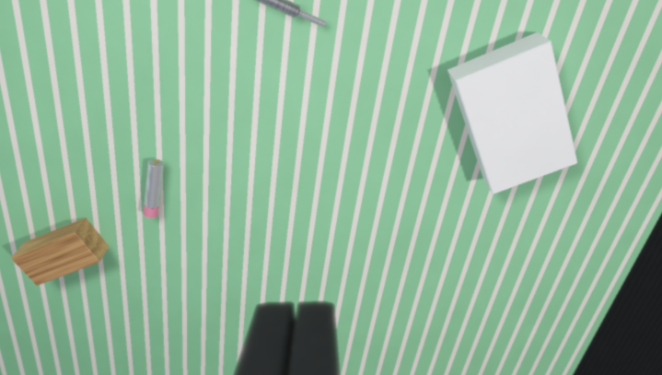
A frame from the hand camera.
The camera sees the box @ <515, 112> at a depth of 31.9 cm.
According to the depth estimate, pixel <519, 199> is 37.9 cm from the camera.
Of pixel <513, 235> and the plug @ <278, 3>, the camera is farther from pixel <513, 235>.
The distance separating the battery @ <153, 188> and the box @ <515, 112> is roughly 24.8 cm.
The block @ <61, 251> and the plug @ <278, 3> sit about 23.8 cm from each other.
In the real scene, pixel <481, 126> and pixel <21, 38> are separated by 29.1 cm, point to point.
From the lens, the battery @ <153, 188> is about 35.7 cm away.
